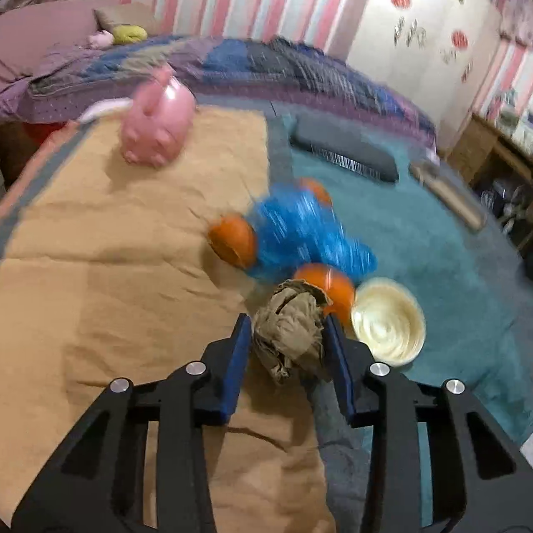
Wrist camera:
Panning which way, right or left, would be a mistake if you want the pink piggy bank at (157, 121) centred in the shot?
Answer: right
Is the pixel column number of the pink piggy bank lower than that of the image's centre column?
Answer: yes
Which one would be too big for the other's tight-fitting case, the orange fruit at (232, 238) or the pink piggy bank?
Answer: the pink piggy bank
Placing ten identical items end to end, which would make the longer row: ten of the orange fruit at (232, 238) or the pink piggy bank?
Answer: the pink piggy bank
